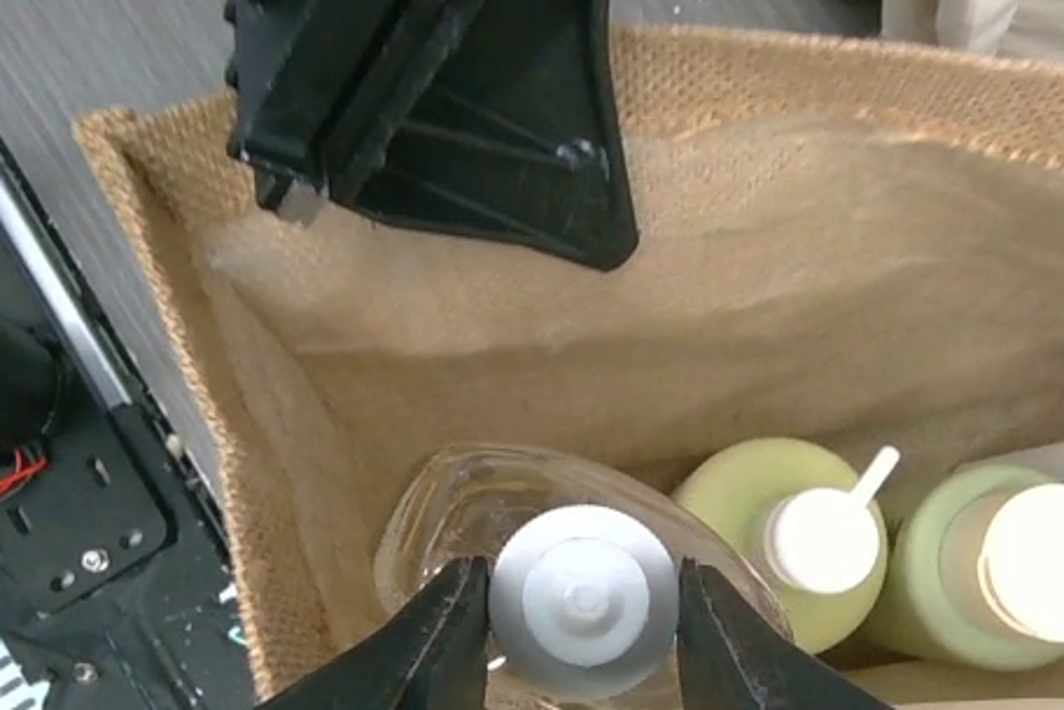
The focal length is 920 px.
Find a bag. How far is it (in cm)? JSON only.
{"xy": [892, 253], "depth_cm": 27.2}
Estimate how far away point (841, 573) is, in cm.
25.5
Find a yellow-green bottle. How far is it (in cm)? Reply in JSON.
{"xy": [787, 503], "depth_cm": 26.1}
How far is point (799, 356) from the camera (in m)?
0.330
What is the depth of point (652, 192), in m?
0.225
